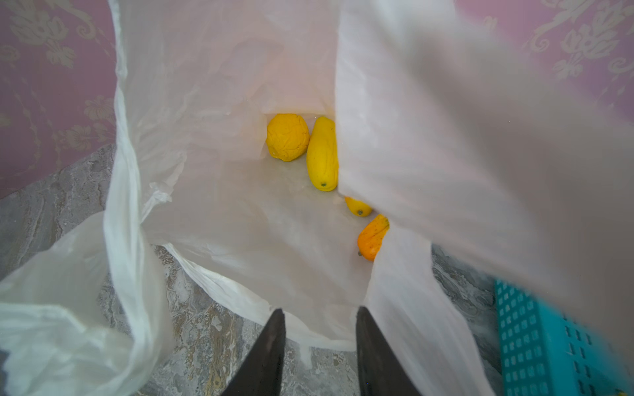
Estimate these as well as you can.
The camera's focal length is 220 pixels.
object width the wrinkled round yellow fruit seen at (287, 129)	2.6 inches
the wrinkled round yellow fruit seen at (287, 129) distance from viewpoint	13.3 inches
